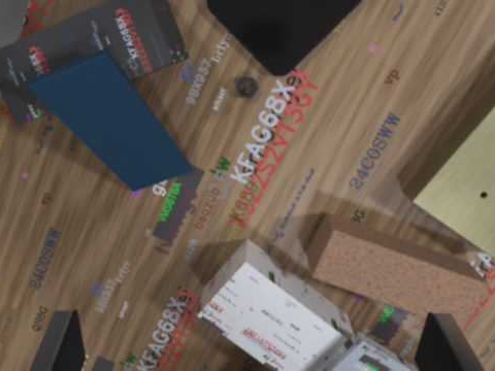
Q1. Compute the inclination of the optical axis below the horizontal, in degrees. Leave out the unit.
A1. 73

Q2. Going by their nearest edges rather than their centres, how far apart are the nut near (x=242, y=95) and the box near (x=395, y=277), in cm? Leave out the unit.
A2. 10

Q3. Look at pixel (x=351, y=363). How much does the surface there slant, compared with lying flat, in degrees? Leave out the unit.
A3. 13

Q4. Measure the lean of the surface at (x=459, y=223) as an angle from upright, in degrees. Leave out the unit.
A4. 90

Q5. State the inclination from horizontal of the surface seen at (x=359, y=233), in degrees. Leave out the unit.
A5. 89

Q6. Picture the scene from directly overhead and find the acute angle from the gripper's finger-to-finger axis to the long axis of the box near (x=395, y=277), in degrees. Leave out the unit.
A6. 18

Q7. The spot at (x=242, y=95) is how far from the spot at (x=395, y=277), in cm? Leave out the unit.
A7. 15

